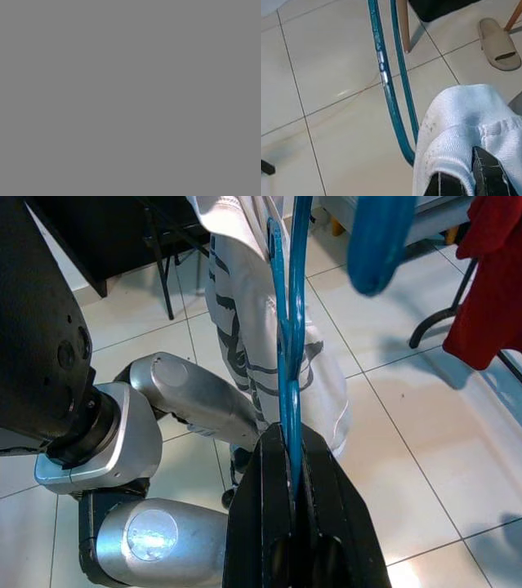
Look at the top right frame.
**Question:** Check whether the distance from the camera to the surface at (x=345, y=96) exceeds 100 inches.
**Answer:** nope

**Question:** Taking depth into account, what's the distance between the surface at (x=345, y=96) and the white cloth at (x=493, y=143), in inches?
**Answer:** 44.6

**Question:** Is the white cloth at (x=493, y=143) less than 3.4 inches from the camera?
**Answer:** nope

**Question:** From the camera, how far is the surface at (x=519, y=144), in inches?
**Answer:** 4.6

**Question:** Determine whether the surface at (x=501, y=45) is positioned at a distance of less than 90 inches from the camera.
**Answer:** yep

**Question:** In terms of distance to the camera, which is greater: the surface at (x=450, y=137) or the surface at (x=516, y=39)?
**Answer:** surface at (x=516, y=39)

